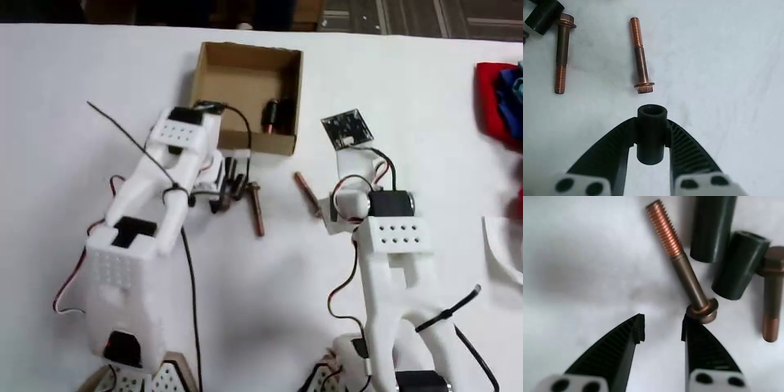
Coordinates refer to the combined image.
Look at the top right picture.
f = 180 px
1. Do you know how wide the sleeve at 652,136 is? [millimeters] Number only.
21
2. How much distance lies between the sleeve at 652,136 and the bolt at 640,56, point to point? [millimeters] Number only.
88
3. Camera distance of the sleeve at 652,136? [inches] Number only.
5.0
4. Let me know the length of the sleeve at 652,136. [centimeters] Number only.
4.4
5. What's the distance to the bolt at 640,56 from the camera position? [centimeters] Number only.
18.1
